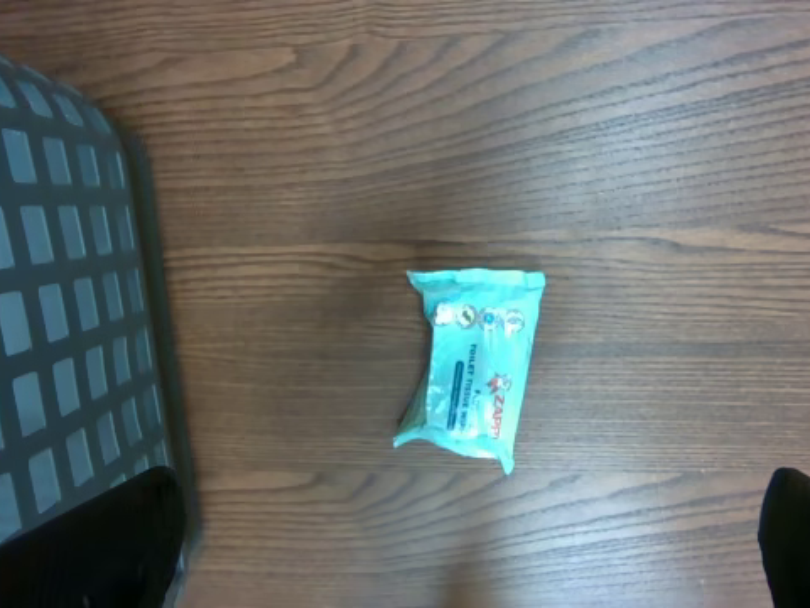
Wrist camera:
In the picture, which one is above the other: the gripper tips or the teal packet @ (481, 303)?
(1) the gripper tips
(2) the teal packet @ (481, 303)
2
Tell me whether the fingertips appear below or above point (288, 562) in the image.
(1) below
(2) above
2
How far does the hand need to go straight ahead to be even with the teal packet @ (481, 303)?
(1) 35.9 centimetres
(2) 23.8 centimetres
2
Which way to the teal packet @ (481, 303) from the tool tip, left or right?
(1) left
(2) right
2
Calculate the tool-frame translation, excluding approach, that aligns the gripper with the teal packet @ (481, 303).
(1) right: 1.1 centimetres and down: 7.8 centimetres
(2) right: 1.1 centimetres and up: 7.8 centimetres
1
